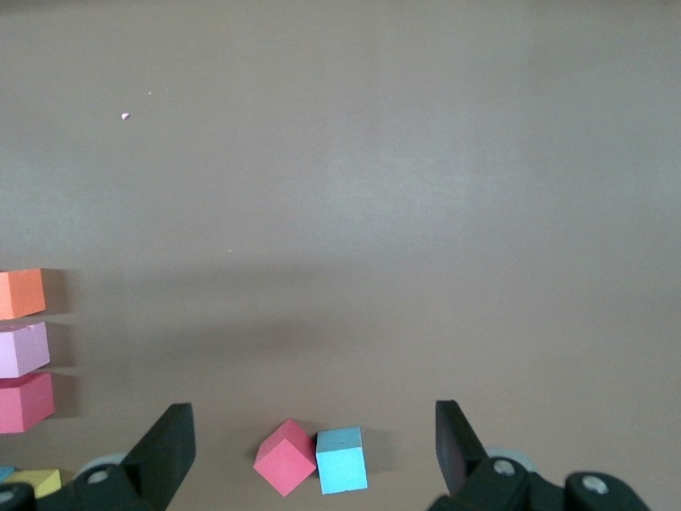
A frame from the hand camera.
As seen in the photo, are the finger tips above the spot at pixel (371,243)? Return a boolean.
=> false
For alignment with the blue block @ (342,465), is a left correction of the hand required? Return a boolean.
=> false
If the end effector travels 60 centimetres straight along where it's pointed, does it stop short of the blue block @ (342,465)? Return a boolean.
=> false
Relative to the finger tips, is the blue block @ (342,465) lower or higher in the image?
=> lower
